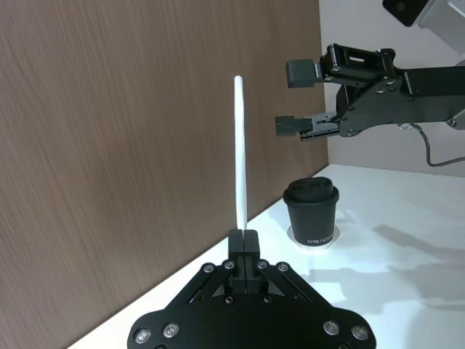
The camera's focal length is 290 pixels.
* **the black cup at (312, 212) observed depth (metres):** 0.433
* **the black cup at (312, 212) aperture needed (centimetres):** 7.3
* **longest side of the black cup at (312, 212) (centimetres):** 11.3
